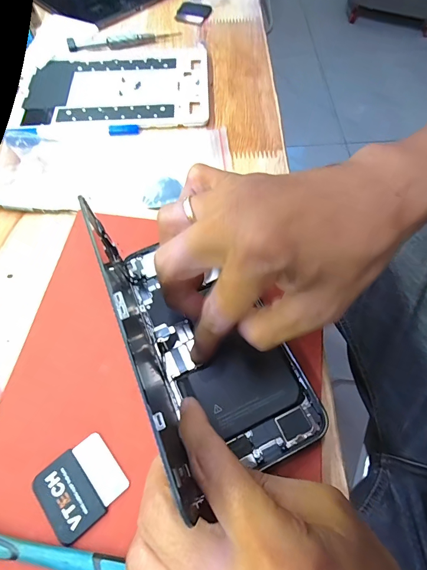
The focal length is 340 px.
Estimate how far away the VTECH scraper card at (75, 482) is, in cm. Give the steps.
Edges: (45, 515), (119, 465)
True size ≈ 4.9 cm
Apparent size = √((119 - 45)² + (515 - 465)²) = 89 px
Distance = focal length · true size / apparent size = 340 · 4.9 / 89 = 18.7 cm
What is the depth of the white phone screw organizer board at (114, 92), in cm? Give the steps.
Edges: (27, 92), (208, 86)
True size ≈ 19.1 cm
Apparent size = √((208 - 27)² + (92 - 86)²) = 181 px
Distance = focal length · true size / apparent size = 340 · 19.1 / 181 = 35.9 cm
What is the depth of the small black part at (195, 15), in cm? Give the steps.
Edges: (177, 9), (209, 16)
True size ≈ 4.0 cm
Apparent size = √((209 - 177)² + (16 - 9)²) = 33 px
Distance = focal length · true size / apparent size = 340 · 4.0 / 33 = 41.2 cm
